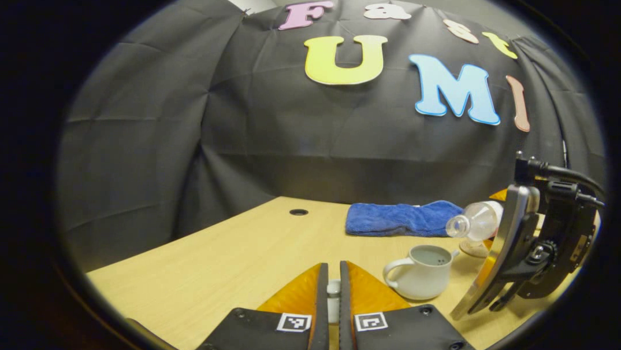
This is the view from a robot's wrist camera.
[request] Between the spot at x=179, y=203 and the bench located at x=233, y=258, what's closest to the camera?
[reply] the bench located at x=233, y=258
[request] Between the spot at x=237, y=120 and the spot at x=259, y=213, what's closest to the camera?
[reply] the spot at x=259, y=213
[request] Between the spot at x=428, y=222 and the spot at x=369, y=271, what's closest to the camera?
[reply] the spot at x=369, y=271
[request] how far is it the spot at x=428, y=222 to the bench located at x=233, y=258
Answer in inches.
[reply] around 17.6 in
